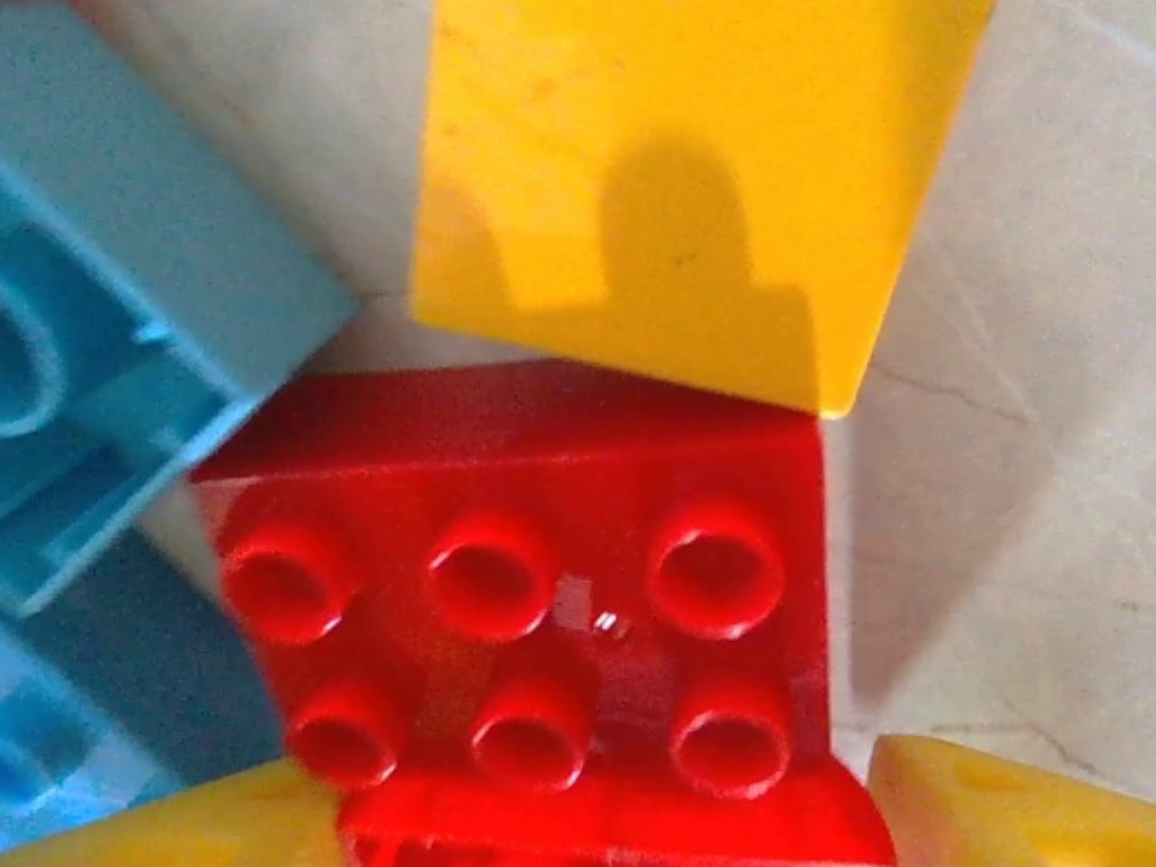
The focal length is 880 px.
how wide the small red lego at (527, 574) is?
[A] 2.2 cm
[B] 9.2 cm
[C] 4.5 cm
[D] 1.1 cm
[C]
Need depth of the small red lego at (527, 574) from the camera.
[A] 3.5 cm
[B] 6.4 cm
[B]
